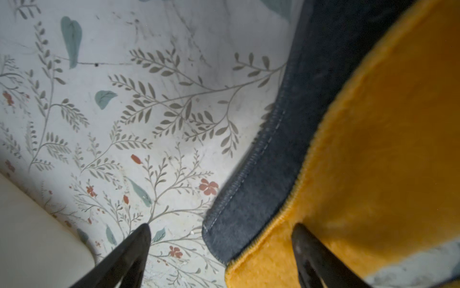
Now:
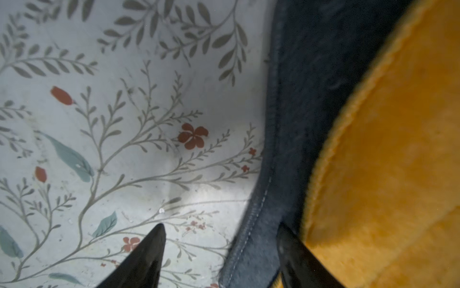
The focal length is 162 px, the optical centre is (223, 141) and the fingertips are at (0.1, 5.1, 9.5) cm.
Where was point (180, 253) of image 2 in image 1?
[207, 266]
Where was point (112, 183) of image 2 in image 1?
[162, 209]
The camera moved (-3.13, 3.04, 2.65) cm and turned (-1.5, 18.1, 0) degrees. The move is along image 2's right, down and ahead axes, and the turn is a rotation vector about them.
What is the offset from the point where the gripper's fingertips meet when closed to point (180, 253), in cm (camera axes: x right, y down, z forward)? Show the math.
In image 1: (207, 266)
Lens distortion: small
With the camera's turn undone = (207, 266) rotated by (1.5, -18.1, 0) degrees = (153, 270)
Shift in x = 153 − 180 = -27 px
Pixels from centre = 153 − 223 = -70 px
Depth = (focal length × move right − pixels from centre × move ahead) ÷ shift = (162 × (-3.13) − (-70) × 2.65) ÷ (-27) = (-507.06 − (-185.5)) ÷ (-27) = -321.56 ÷ (-27) = 11.9 cm
Right of the camera ≈ -3.1 cm
Down from the camera ≈ 7.7 cm
From the fingertips = (right, down, depth) − fingertips = (-3.1, 7.7, 11.9) − (0.1, 5.1, 9.5) = (-3.2, 2.6, 2.4) cm
Between the fingers? no
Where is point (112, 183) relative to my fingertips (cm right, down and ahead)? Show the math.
In image 1: (162, 209)
Lens distortion: small, but non-square pixels can throw off triangulation
Depth ≈ 9.5 cm
Right of the camera ≈ -6.5 cm
Down from the camera ≈ 2.3 cm
From the fingertips = (right, down, depth) − fingertips = (-6.5, 2.3, 9.5) − (0.1, 5.1, 9.5) = (-6.6, -2.8, 0.0) cm
Between the fingers? no
